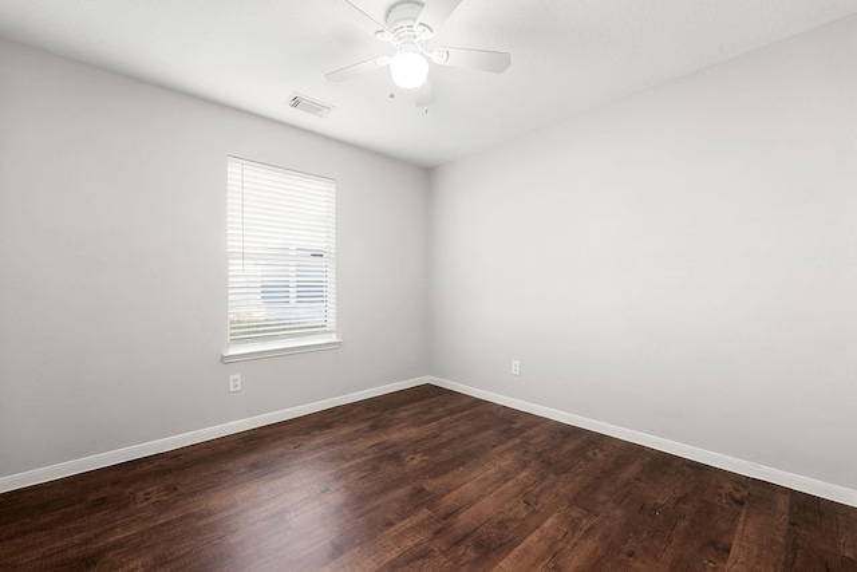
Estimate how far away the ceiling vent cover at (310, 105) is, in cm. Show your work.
Endpoints: (289, 98), (329, 113)
True span ≈ 32.1 cm
Apparent span = √((329 - 289)² + (113 - 98)²) = 43 px
Focal length ≈ 360 px
Depth = focal length · true span / apparent span = 360 · 32.1 / 43 = 268.7 cm
